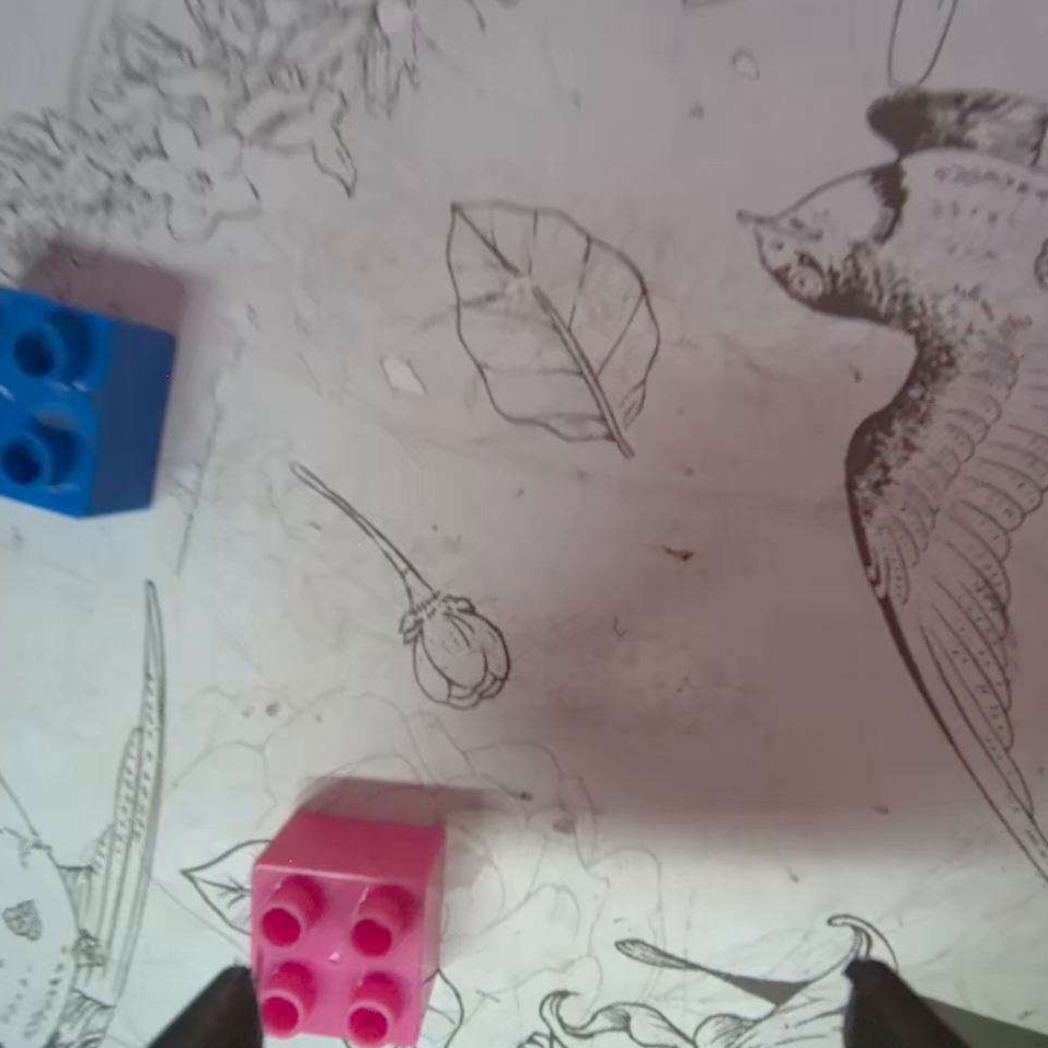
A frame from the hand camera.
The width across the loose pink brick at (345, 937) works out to 3.3 cm.
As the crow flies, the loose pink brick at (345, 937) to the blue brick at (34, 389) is 10.0 cm.
